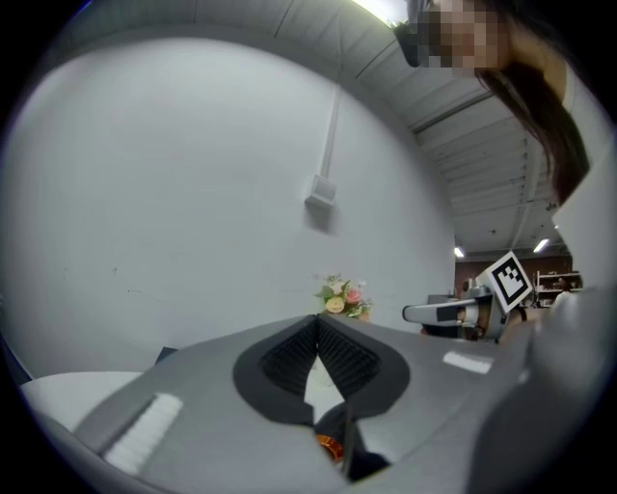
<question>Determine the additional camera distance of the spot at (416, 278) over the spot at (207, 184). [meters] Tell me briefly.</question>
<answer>Close to 0.417 m.</answer>
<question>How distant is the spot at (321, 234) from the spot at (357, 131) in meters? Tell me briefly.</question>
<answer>About 0.598 m, straight-line.</answer>
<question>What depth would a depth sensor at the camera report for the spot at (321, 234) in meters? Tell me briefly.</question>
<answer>0.459 m, roughly.</answer>
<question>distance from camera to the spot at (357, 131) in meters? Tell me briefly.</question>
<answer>Its depth is about 0.606 m.</answer>
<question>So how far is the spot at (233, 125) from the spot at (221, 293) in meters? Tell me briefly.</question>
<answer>About 0.500 m apart.</answer>
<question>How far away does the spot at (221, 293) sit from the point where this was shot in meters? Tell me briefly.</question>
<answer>Its depth is about 0.317 m.</answer>
